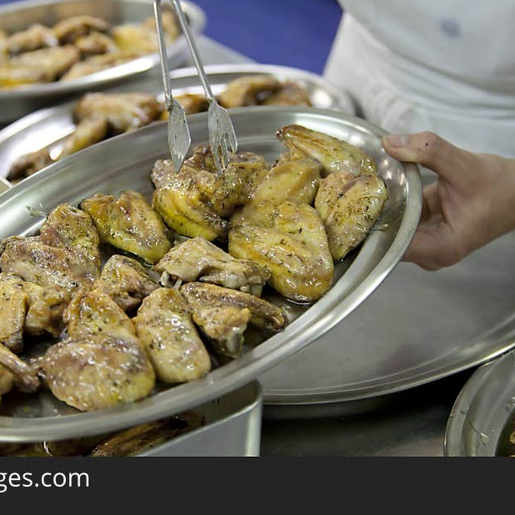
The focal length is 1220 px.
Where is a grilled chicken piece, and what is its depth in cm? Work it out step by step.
Location: (98, 356)
Endpoints: (88, 292), (105, 407)
Apparent size = √((105 − 88)² + (407 − 292)²) = 116 px
Actual size ≈ 8.3 cm
Depth = focal length × actual size / apparent size = 1220 × 8.3 / 116 = 87.3 cm
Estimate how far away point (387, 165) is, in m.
1.05
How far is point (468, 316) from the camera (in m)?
1.14
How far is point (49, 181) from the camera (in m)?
1.07
